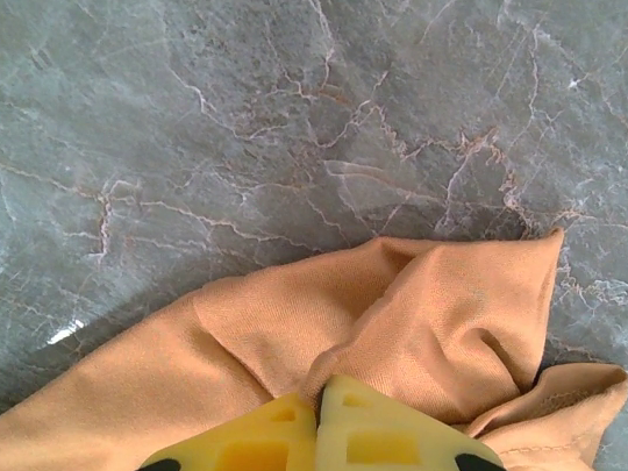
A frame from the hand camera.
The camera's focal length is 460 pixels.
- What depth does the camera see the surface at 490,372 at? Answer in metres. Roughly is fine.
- about 0.13 metres
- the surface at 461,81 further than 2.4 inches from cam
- yes
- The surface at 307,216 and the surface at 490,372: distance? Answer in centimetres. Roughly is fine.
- about 7 centimetres
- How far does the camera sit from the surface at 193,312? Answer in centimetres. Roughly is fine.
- about 12 centimetres
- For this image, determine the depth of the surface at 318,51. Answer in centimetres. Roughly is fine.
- about 10 centimetres
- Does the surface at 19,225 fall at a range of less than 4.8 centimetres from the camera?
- no
